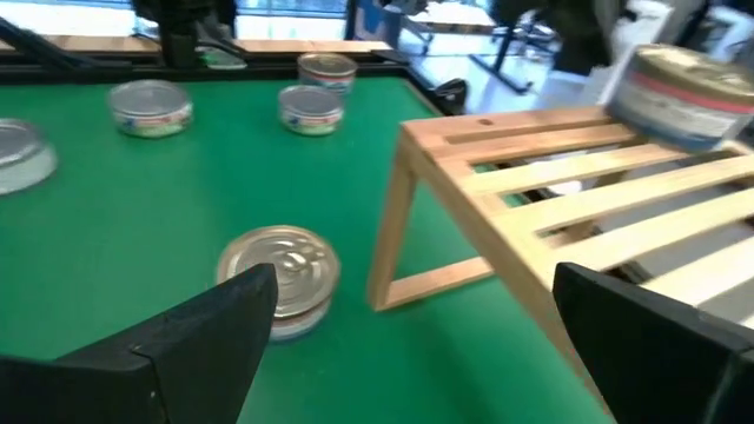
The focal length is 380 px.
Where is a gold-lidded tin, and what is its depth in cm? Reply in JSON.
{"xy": [681, 99], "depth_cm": 24.0}
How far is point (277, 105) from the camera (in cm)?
55.6
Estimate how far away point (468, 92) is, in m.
0.67
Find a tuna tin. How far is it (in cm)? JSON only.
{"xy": [286, 246], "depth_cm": 30.2}
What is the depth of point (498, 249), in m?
0.16
